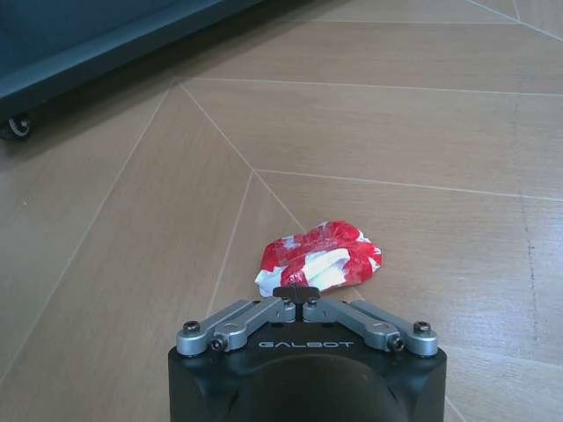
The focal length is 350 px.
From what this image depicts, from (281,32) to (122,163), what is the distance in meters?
0.282

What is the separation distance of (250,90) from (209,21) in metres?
0.088

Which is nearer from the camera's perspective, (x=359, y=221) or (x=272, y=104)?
(x=359, y=221)

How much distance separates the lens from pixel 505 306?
24.8 centimetres

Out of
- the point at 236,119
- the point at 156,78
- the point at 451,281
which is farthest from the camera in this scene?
the point at 156,78

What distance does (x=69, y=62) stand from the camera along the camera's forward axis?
0.336 metres

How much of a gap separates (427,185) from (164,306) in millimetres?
252

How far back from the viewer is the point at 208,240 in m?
0.305

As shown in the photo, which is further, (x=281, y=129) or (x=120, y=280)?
(x=281, y=129)

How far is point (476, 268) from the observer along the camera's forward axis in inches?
10.48

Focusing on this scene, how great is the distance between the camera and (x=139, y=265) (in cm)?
29.8

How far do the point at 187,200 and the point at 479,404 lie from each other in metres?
0.279

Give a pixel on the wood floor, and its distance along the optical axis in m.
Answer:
(395, 131), 0.353 m

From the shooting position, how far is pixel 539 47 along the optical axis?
0.406 m

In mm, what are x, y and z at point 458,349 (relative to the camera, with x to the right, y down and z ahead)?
(126, 94, 236)

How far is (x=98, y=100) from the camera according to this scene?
0.430m

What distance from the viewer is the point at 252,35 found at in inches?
18.76

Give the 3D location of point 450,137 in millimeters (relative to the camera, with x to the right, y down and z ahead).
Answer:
(174, -76, 341)
